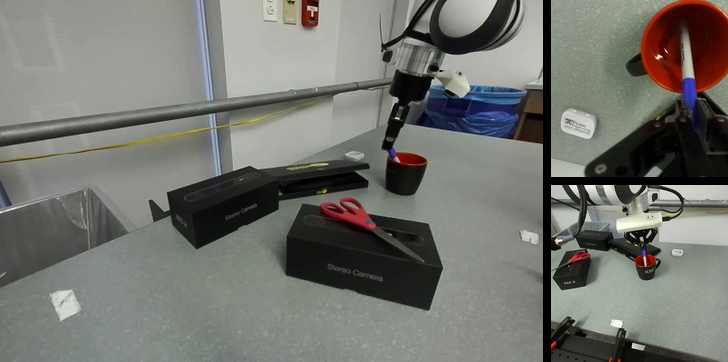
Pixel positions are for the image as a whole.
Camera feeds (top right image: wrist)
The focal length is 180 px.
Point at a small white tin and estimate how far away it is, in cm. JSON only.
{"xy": [579, 123], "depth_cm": 31.4}
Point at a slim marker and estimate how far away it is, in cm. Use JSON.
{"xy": [687, 59], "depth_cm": 18.9}
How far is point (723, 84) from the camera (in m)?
0.272
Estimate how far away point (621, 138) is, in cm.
34.3
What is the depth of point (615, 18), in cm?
24.1
